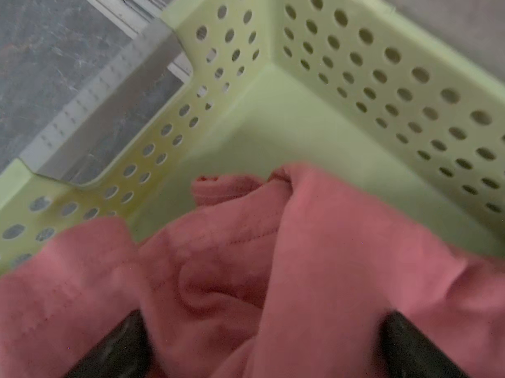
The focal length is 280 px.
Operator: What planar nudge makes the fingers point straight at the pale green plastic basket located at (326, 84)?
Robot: 1.6 inches right, then 2.0 inches up
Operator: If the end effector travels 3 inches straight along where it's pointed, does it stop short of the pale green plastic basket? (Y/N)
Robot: Y
